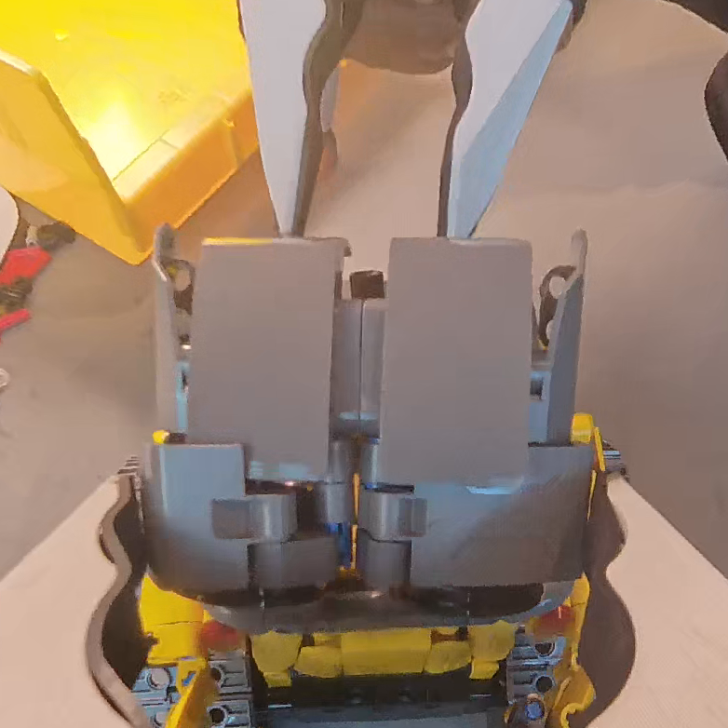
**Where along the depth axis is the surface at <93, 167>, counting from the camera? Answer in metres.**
Somewhere near 0.308 metres.

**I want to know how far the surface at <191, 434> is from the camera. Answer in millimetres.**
Approximately 124 millimetres.

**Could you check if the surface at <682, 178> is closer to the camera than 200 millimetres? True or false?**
False

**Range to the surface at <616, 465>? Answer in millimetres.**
It's roughly 176 millimetres from the lens.

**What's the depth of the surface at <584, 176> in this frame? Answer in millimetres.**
Somewhere near 404 millimetres.

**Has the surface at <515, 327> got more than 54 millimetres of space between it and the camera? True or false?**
True

